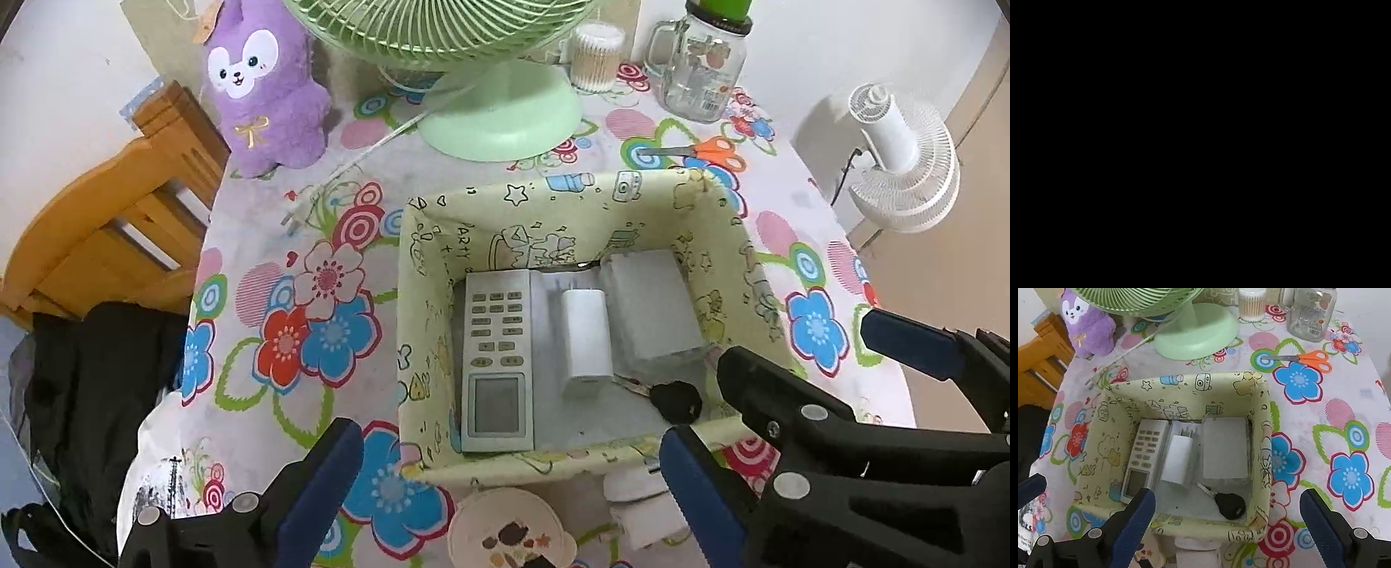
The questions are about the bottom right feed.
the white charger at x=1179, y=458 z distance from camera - 22 centimeters
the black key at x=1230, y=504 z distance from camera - 23 centimeters
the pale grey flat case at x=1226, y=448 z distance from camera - 23 centimeters
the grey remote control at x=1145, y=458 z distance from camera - 24 centimeters
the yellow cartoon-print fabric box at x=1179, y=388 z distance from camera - 21 centimeters
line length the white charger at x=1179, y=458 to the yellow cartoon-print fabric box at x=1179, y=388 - 8 centimeters
